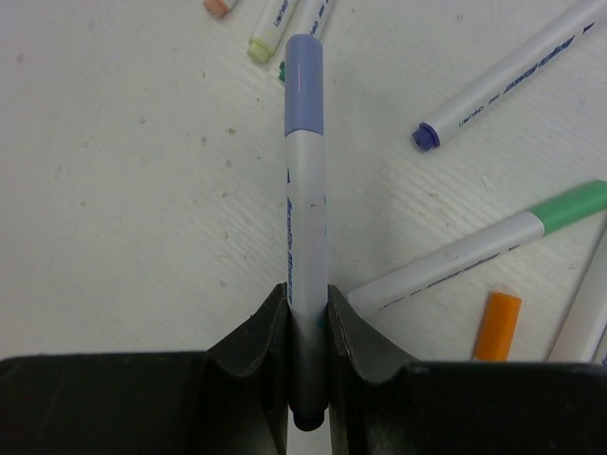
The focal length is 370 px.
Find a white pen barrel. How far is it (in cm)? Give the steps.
Pixel: (481, 246)
Edges: (440, 251), (452, 276)
Apparent size = √((452 − 440)² + (276 − 251)²) = 28 px
Physical size ≈ 1.2 cm
Distance = focal length × physical size ÷ apparent size = 370 × 1.2 ÷ 28 = 15.9 cm
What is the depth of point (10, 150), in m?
0.209
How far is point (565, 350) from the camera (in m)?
0.157
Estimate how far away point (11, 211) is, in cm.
21.0
